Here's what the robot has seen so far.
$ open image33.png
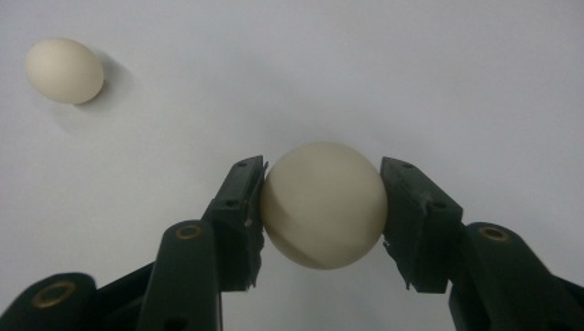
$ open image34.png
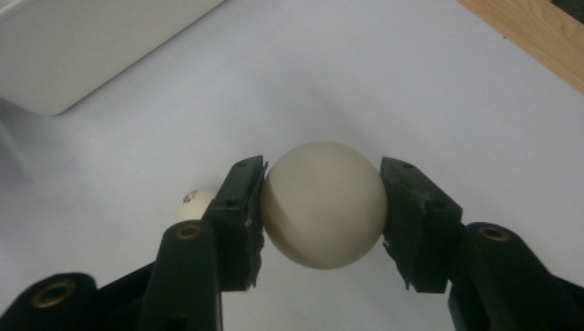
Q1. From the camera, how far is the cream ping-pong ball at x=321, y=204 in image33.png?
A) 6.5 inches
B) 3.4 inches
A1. B

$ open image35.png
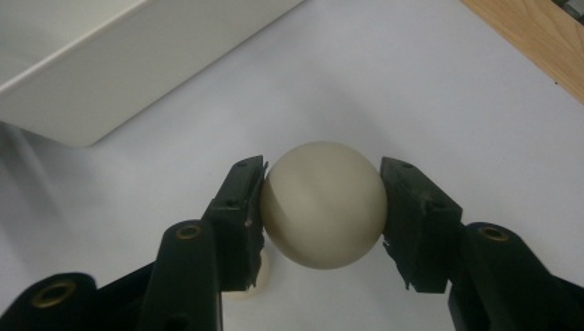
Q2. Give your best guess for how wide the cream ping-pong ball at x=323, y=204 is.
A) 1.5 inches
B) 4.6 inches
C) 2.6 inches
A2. A

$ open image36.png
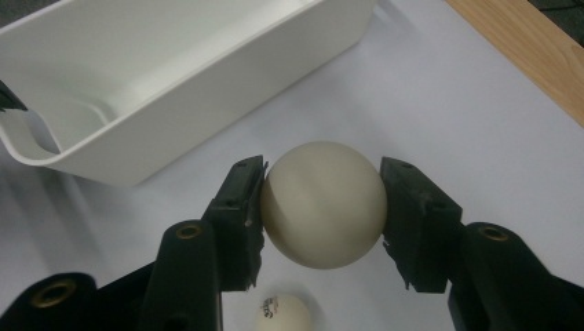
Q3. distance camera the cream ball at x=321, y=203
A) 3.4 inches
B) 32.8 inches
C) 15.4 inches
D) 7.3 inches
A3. A

